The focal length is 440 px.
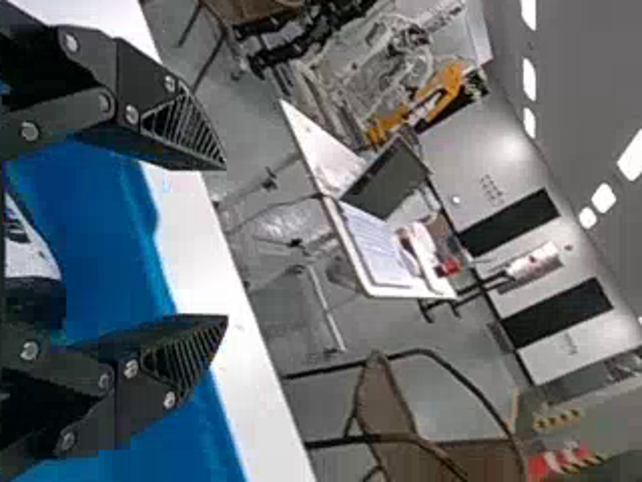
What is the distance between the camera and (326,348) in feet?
7.437

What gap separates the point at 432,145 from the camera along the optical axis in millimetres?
8846

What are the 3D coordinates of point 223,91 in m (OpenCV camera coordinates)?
(-0.602, -0.940, 2.808)

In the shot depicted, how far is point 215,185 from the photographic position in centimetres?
221.7

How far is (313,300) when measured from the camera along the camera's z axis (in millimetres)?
2406

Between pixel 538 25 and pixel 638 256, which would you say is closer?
pixel 538 25

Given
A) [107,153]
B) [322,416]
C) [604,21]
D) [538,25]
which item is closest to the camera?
[107,153]

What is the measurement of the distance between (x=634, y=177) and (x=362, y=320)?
13.440 ft

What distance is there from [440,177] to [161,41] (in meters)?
7.283

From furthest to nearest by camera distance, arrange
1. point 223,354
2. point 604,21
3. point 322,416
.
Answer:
1. point 604,21
2. point 322,416
3. point 223,354

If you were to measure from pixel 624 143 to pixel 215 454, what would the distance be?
5.736m

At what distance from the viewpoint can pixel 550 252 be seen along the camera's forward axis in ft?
27.961

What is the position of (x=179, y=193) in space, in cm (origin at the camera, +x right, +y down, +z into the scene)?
(-14.9, -5.1, 48.3)

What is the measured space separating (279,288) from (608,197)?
235.75 inches

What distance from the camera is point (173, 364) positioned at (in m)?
0.158

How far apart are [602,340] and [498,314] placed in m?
2.129

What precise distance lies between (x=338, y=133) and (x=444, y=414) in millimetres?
2948

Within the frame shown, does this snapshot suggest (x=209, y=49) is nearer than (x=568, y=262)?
Yes

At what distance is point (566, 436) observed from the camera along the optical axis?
669.6 cm

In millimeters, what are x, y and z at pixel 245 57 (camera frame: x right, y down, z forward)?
(-538, -1338, 3231)

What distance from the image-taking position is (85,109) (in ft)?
0.405

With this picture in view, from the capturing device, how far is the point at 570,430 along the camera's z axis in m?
6.694

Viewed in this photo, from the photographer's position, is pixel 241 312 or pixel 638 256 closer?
pixel 241 312
